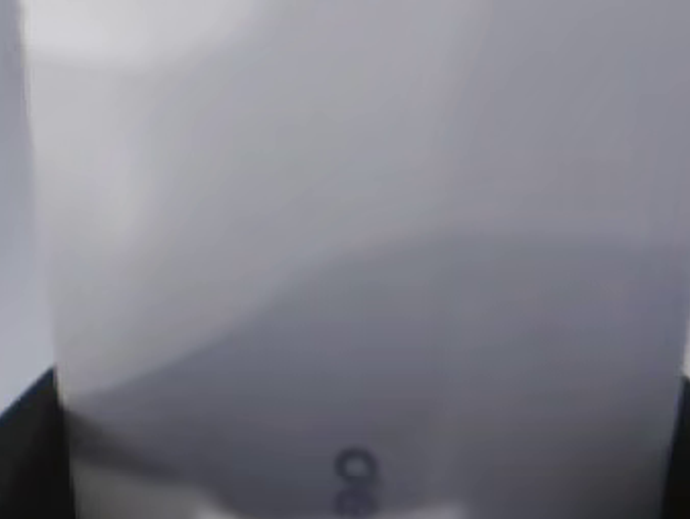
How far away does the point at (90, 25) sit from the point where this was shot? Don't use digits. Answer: Nine centimetres
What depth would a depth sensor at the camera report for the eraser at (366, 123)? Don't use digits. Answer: Nine centimetres
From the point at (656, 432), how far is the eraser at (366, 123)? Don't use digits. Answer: Four centimetres
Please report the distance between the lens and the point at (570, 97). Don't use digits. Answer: Nine centimetres
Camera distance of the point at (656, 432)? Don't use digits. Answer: Ten centimetres
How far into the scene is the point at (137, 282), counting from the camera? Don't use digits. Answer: Nine centimetres
